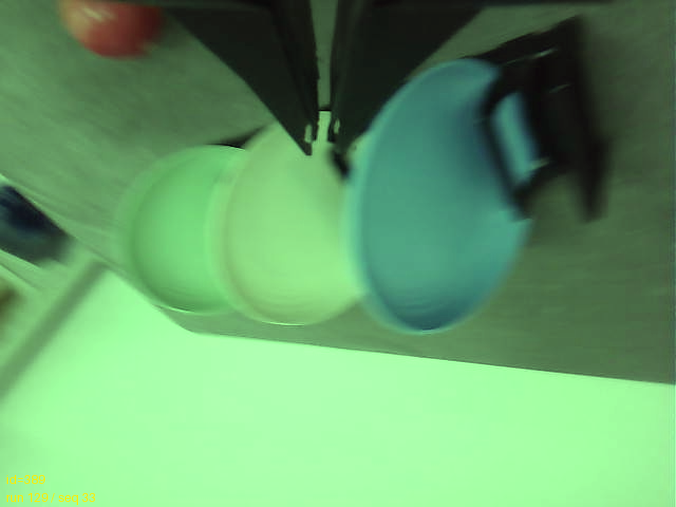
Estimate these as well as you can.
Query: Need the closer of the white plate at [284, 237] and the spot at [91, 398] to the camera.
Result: Going with the white plate at [284, 237].
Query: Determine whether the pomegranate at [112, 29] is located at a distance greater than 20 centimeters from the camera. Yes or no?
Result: Yes.
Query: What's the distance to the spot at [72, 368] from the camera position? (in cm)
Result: Estimated at 138.0 centimeters.
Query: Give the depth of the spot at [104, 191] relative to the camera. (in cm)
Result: Depth: 77.9 centimeters.
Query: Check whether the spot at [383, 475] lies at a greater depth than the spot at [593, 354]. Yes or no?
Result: Yes.
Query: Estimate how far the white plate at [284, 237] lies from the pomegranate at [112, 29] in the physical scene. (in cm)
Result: Close to 23.3 centimeters.
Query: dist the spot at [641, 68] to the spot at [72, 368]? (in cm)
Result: The distance is about 147.9 centimeters.
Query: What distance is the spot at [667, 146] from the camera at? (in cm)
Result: The camera is 37.1 centimeters from the spot at [667, 146].
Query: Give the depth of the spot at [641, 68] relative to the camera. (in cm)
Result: Looks like 33.4 centimeters.
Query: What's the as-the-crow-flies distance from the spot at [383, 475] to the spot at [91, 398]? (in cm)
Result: I get 86.5 centimeters.
